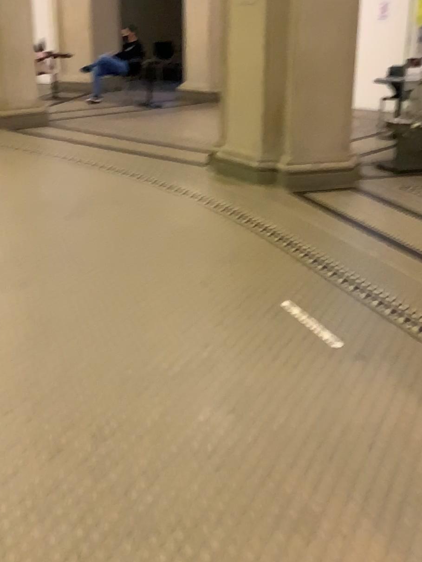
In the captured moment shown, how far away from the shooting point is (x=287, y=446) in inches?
104

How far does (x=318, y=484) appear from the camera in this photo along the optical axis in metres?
2.44

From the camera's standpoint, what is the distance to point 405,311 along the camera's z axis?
3818 millimetres

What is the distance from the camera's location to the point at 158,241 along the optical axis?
479cm

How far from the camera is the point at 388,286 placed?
4131 millimetres

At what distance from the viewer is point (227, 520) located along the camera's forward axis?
2.29 metres

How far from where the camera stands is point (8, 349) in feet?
11.0

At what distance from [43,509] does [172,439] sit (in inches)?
21.0

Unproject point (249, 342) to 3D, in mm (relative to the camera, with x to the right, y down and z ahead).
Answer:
(177, 286, 3466)

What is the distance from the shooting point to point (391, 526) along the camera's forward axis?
226 cm

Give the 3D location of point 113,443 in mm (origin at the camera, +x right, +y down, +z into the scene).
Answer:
(-345, 573, 2673)

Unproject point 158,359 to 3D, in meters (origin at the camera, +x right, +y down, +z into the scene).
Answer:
(-0.23, 0.35, 3.29)

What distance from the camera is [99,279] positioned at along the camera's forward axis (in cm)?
417

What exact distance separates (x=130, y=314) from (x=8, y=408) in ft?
3.22
